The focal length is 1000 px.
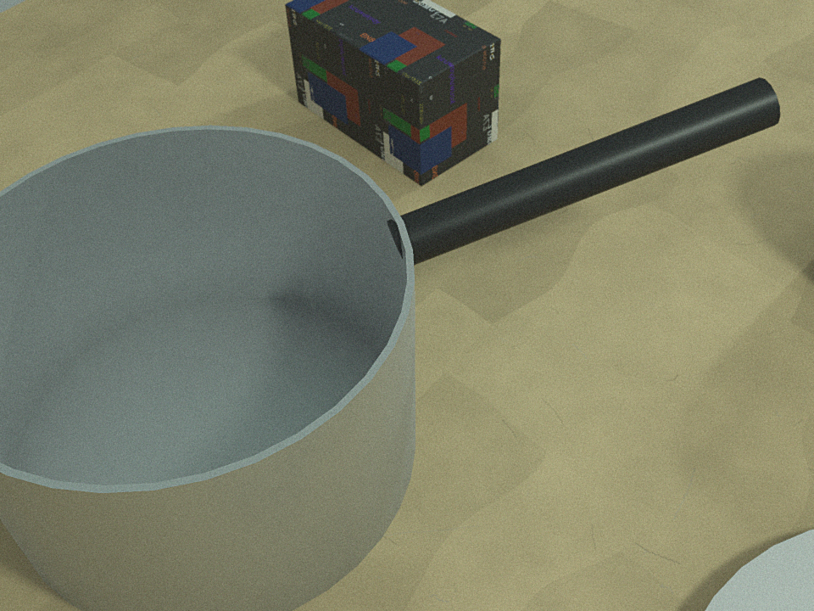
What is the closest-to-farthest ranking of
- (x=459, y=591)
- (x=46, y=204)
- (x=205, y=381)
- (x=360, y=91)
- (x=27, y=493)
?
(x=27, y=493) < (x=459, y=591) < (x=46, y=204) < (x=205, y=381) < (x=360, y=91)

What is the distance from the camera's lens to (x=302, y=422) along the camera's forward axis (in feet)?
1.602

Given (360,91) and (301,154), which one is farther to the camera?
(360,91)

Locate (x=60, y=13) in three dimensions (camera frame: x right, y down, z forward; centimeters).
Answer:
(-26.3, -22.2, 76.3)

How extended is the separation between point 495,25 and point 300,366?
0.342 m

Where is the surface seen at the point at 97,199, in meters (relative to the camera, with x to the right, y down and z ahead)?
(-0.147, -0.050, 0.478)

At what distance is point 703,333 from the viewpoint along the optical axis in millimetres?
523

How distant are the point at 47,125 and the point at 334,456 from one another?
0.405m

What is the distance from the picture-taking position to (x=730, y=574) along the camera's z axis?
43.0cm

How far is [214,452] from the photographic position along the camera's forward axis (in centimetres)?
47.8

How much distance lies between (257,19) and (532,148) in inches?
9.80

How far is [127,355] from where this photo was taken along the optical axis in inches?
20.52

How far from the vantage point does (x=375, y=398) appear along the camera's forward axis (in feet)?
1.225

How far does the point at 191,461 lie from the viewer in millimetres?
475

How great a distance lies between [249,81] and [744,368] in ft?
1.260

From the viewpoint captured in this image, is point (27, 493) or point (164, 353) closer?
point (27, 493)

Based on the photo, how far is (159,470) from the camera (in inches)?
18.58
